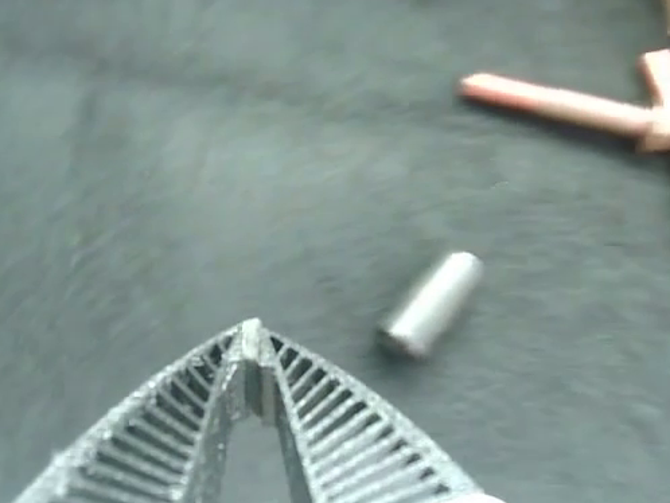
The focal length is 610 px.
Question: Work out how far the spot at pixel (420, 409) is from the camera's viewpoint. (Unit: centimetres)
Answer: 19.4 centimetres

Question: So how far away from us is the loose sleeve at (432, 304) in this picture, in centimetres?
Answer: 20.0 centimetres

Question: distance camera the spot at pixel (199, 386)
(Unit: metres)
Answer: 0.108 metres

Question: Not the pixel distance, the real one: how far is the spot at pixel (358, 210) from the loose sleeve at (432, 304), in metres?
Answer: 0.040 metres

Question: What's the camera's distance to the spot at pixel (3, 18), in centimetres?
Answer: 21.6 centimetres

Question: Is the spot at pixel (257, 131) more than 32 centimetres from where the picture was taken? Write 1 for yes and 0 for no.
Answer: 0

